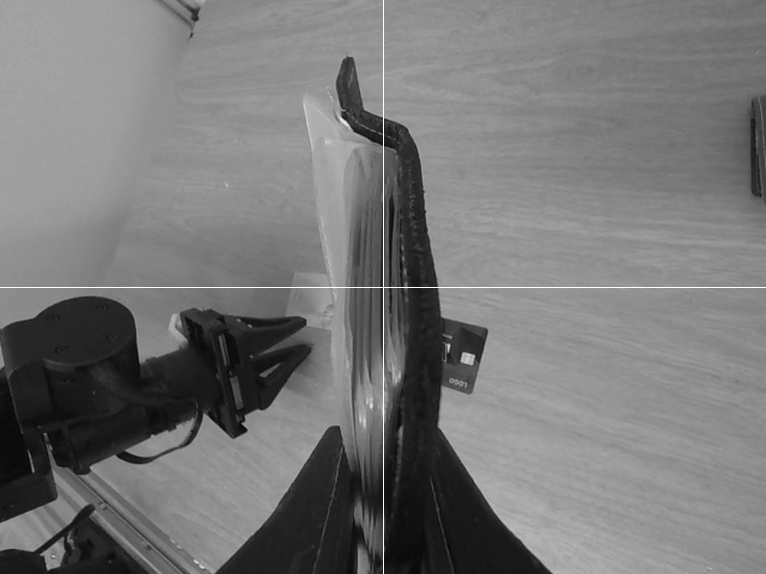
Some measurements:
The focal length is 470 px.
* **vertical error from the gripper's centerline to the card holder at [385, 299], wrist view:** up by 0.04 meters
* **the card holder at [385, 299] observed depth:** 0.08 meters
